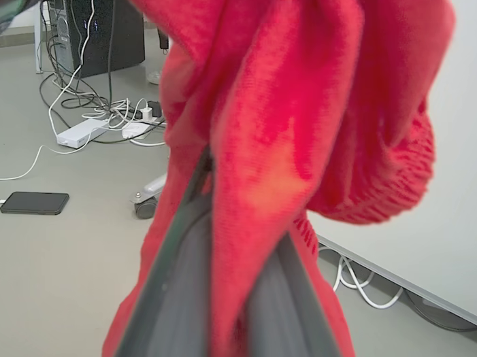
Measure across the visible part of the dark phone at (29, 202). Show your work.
Actual size ≈ 17.0 cm
Endpoints: (5, 202), (65, 204)
Size in pixels = √((65 − 5)² + (204 − 202)²) = 60 px
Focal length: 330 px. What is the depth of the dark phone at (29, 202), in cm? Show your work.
Depth = focal length × actual size / size in pixels = 330 × 17.0 / 60 = 93.5 cm
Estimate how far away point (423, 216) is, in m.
0.618
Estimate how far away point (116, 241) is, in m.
0.832
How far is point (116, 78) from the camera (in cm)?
196.0
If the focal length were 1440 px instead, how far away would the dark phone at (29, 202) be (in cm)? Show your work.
Depth = focal length × actual size / size in pixels = 1440 × 17.0 / 60 = 408.0 cm
